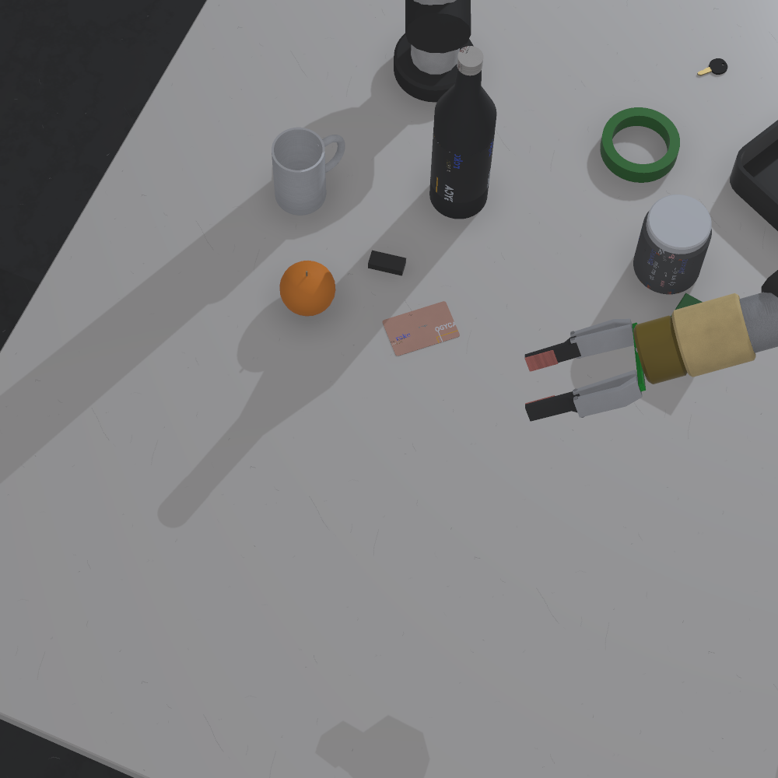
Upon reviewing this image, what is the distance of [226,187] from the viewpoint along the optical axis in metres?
2.433

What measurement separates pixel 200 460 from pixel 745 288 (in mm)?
728

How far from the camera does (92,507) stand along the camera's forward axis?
87.91 inches

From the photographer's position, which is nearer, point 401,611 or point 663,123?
point 401,611

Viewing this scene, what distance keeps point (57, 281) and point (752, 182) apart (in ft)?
2.949

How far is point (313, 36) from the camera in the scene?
2541 mm

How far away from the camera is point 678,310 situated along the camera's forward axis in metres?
1.990

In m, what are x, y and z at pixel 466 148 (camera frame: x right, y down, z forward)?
(0.094, -0.294, 2.267)

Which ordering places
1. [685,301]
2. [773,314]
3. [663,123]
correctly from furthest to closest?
[663,123], [685,301], [773,314]

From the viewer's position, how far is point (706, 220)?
2287mm

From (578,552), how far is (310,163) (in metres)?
0.621

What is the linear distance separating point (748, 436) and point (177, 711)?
0.768m

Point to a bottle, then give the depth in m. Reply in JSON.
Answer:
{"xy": [463, 141], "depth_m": 2.255}

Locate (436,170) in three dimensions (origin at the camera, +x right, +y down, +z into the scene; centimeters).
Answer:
(6.0, -27.5, 234.4)

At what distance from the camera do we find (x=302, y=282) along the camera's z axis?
7.544 feet

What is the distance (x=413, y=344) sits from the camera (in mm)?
2335

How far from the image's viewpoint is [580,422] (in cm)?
229.1
